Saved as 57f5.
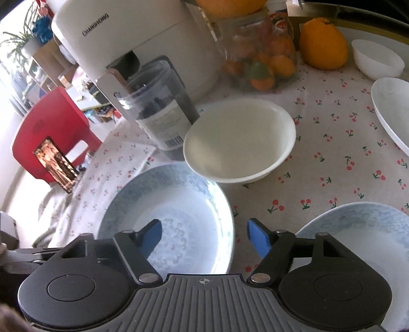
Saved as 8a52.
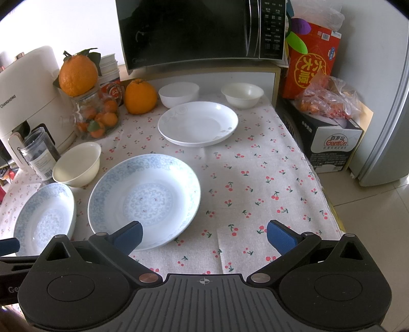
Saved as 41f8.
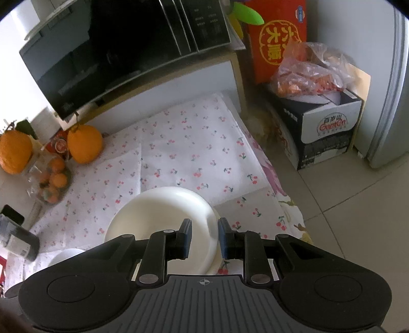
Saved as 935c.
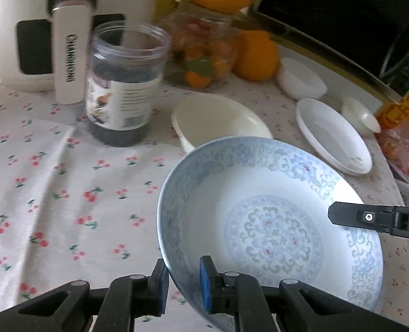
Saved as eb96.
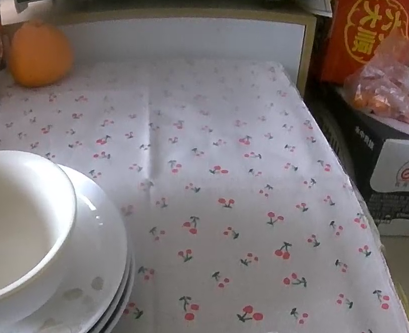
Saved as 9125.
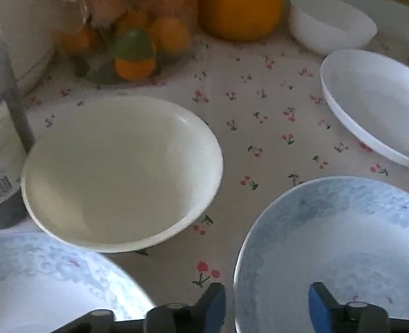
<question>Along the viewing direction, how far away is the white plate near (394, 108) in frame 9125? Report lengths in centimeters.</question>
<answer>roughly 33.4 cm</answer>
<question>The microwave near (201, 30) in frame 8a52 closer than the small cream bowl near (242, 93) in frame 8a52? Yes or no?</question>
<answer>yes</answer>
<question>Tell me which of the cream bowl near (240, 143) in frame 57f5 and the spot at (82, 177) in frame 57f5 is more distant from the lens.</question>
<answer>the spot at (82, 177) in frame 57f5</answer>
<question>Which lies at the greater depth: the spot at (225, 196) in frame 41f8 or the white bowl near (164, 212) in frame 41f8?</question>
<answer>the spot at (225, 196) in frame 41f8</answer>
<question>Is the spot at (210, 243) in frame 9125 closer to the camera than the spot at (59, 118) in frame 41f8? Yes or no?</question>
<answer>yes</answer>
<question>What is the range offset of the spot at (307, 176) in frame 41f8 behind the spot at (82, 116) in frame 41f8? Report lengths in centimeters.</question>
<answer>roughly 14.5 cm</answer>
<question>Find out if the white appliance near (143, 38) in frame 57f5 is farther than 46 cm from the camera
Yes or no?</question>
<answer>no</answer>
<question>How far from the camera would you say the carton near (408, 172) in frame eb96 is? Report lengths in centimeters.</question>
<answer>roughly 64.6 cm</answer>
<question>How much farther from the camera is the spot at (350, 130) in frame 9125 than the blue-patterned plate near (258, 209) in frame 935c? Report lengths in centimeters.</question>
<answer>6.5 cm</answer>
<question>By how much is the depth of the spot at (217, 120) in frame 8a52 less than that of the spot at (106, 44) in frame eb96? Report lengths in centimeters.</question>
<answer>13.1 cm</answer>
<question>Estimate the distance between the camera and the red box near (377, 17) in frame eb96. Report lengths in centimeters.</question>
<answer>roughly 68.2 cm</answer>
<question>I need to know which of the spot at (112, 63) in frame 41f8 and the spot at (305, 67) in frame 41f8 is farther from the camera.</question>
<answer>the spot at (305, 67) in frame 41f8</answer>
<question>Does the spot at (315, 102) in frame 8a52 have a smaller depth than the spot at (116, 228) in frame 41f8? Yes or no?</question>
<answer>no</answer>
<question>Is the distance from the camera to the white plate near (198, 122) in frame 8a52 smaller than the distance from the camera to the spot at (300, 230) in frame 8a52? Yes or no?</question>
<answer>no</answer>
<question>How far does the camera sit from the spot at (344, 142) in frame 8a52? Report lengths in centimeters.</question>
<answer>roughly 59.9 cm</answer>
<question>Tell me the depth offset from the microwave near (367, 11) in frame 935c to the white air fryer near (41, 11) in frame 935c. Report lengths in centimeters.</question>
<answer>roughly -19.5 cm</answer>
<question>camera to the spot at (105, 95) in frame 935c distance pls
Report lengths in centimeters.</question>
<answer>roughly 23.1 cm</answer>
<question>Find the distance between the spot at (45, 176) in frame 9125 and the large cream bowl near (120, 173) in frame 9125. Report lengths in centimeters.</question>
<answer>roughly 6.2 cm</answer>
